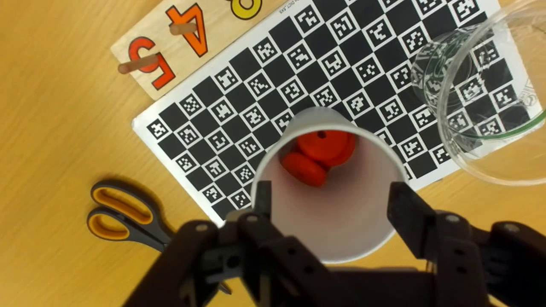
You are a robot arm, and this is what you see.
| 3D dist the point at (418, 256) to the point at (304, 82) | 166 millimeters |
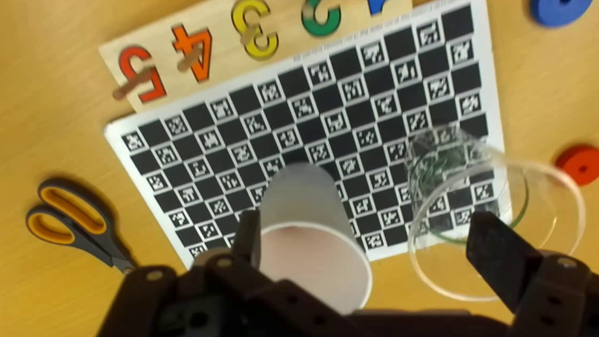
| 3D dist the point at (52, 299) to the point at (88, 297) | 41 millimeters |
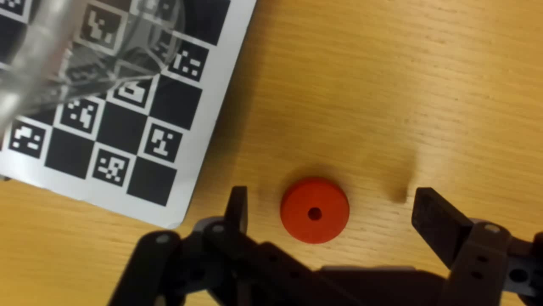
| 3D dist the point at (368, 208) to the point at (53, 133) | 164 millimeters |
